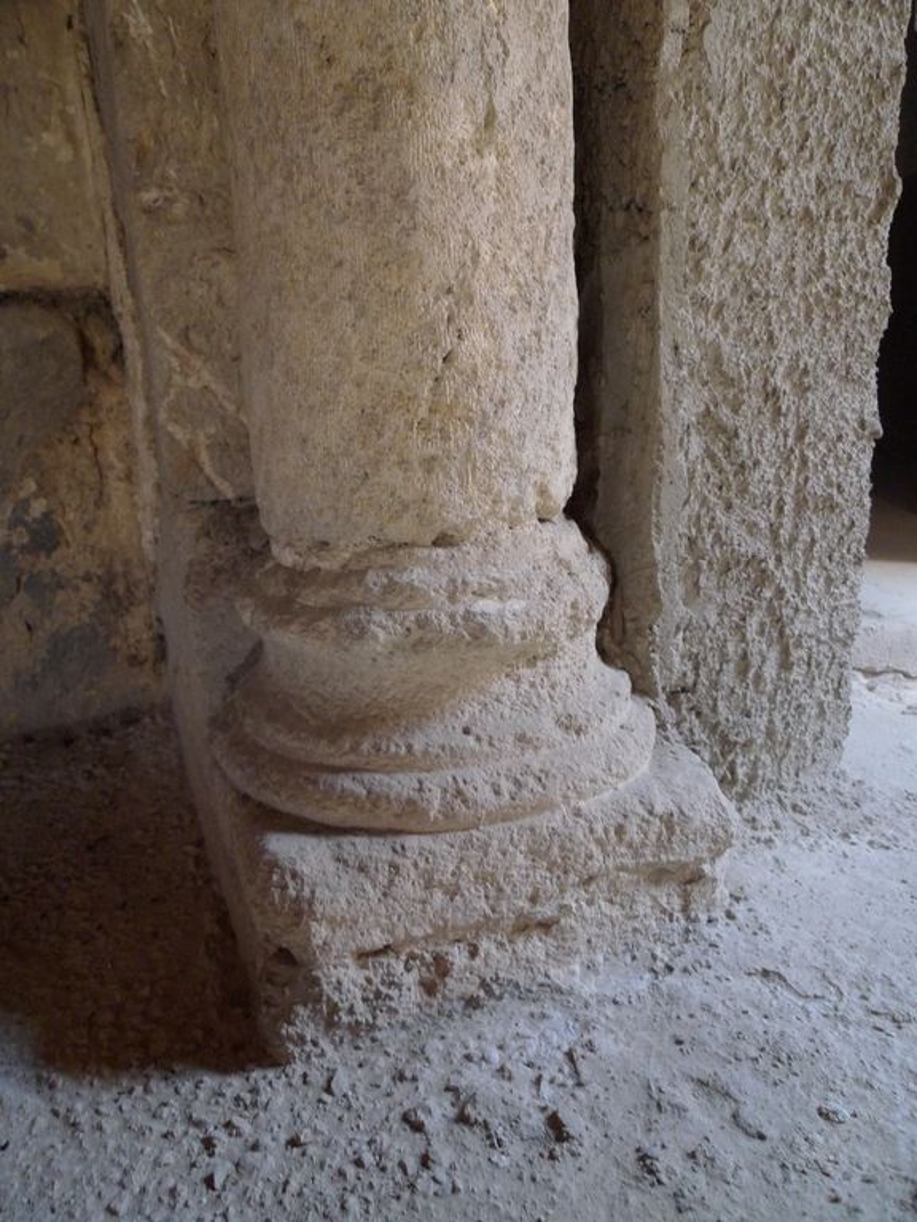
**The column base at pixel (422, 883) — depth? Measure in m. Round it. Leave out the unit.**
1.18

